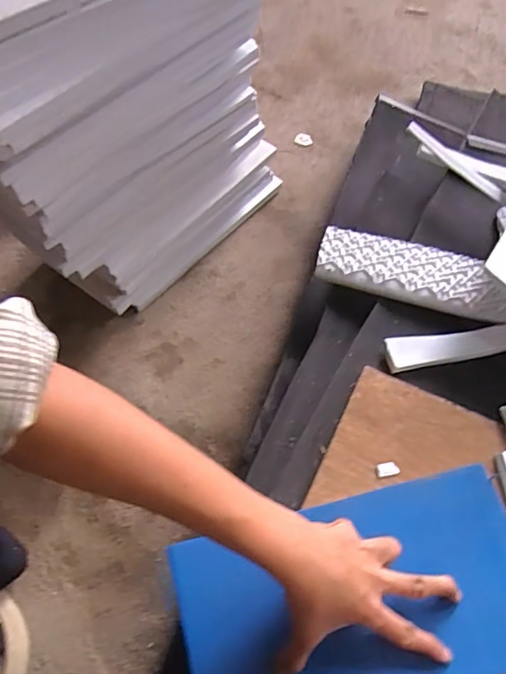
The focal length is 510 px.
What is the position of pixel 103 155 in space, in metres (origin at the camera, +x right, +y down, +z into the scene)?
(-0.130, -0.157, 0.440)

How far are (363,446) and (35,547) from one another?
35.8 cm

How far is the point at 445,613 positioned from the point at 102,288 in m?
0.471

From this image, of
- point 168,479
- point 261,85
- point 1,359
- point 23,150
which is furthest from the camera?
point 261,85

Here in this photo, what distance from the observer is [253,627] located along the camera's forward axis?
386 millimetres

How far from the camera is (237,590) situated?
1.311 feet

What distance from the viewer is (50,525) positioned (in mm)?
532

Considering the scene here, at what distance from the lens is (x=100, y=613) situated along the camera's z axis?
1.630 feet

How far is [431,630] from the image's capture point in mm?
397

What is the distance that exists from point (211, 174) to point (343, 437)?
13.73 inches

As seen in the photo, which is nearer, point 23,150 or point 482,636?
point 23,150

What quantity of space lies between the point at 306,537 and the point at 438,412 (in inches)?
9.14

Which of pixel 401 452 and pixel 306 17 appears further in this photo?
pixel 306 17

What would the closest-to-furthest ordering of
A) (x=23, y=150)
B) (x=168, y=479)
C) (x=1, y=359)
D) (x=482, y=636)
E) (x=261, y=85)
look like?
1. (x=1, y=359)
2. (x=168, y=479)
3. (x=23, y=150)
4. (x=482, y=636)
5. (x=261, y=85)

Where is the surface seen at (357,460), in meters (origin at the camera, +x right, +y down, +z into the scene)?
(0.097, 0.117, 0.483)

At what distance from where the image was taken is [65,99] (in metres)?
0.355

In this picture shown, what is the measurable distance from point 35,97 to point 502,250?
458 millimetres

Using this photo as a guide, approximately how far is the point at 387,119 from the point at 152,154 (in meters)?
0.429

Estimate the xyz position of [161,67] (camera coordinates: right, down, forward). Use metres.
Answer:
(-0.076, -0.221, 0.422)

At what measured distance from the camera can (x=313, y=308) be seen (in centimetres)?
60.4

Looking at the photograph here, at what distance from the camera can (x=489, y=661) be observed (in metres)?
0.393

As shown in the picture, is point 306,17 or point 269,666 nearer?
point 269,666

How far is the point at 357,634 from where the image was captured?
1.305ft
